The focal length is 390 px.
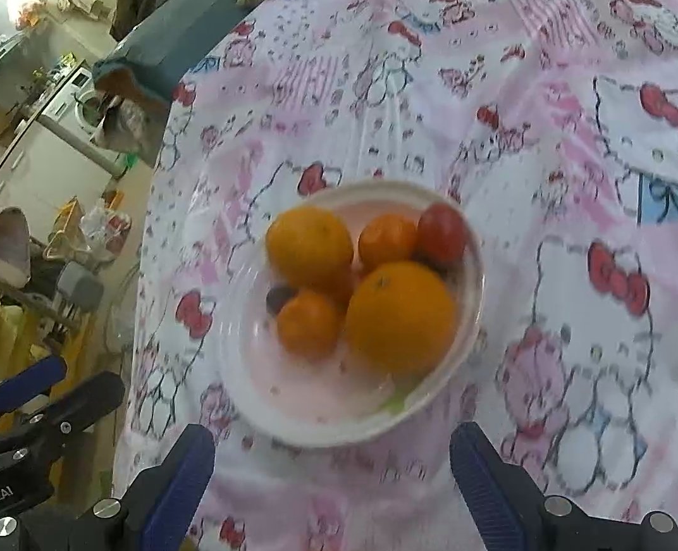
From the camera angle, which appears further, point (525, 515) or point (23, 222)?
point (23, 222)

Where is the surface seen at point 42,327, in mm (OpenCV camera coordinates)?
(-1686, 232, 1743)

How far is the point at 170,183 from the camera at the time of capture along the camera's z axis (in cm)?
47.1

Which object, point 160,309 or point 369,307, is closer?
point 369,307

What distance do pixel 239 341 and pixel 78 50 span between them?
3.11 m

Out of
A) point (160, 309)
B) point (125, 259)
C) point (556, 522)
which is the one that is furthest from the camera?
point (125, 259)

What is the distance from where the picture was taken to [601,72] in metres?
0.24

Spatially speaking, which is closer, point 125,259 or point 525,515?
point 525,515

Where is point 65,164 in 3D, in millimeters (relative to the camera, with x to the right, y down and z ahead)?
(-1786, -808, 2054)

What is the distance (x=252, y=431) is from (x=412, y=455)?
0.389 feet

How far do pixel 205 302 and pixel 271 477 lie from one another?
0.16m

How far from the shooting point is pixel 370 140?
332 millimetres

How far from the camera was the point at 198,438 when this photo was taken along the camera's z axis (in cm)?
9.6

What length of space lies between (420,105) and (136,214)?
6.352 feet

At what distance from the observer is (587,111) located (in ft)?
0.74

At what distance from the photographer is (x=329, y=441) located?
199 mm

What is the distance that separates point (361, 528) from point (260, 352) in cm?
14.8

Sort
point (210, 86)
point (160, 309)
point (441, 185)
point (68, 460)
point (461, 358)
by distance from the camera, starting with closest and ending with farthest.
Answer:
point (461, 358) < point (441, 185) < point (160, 309) < point (210, 86) < point (68, 460)

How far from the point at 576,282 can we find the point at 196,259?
0.31 m

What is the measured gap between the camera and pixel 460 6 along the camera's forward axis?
1.255 ft

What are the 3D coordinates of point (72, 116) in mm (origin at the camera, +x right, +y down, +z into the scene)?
(-1765, -1151, 2031)

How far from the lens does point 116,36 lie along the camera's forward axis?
73.3 centimetres

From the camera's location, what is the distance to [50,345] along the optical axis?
1613 millimetres
